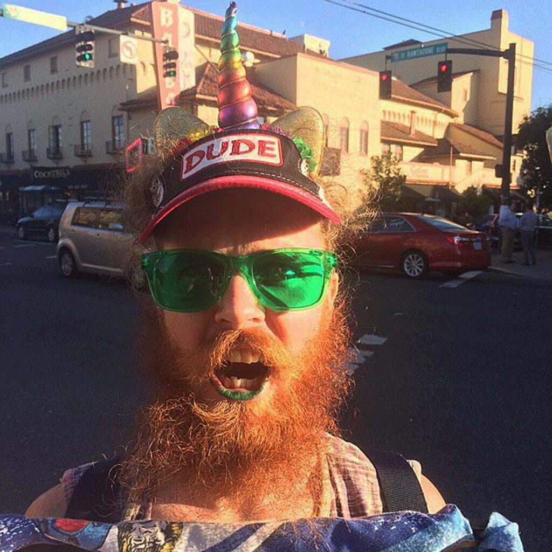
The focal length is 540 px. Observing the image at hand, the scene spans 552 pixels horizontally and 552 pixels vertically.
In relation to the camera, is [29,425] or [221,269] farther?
[29,425]

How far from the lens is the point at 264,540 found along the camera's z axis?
882 millimetres

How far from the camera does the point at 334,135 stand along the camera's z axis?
1731 mm

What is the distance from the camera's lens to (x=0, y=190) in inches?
1431

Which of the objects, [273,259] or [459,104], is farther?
[459,104]

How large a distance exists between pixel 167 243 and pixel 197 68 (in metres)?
29.0

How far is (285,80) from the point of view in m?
26.4

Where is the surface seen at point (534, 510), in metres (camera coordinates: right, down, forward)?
(1.43, 1.29, 3.00)

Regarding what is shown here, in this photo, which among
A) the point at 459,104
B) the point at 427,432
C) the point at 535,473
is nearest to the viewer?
the point at 535,473

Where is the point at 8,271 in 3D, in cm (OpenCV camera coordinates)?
(-628, -9, 1277)

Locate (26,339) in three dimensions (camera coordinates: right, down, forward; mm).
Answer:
(-3103, 788, 6773)

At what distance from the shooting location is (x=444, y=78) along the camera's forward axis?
1614 cm

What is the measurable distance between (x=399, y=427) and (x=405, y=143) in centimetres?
3261

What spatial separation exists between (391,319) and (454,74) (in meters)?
44.4

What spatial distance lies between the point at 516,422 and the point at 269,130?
388cm

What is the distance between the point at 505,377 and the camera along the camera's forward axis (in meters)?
5.34

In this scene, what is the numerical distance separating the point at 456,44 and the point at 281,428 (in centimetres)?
5358

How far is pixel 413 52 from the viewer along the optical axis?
14.8m

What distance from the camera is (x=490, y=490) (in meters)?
3.21

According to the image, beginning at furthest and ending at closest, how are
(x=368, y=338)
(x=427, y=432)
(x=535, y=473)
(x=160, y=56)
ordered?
(x=160, y=56) → (x=368, y=338) → (x=427, y=432) → (x=535, y=473)

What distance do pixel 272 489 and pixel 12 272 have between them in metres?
13.1

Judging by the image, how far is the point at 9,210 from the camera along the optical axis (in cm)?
3562

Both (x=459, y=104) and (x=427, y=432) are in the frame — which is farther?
(x=459, y=104)
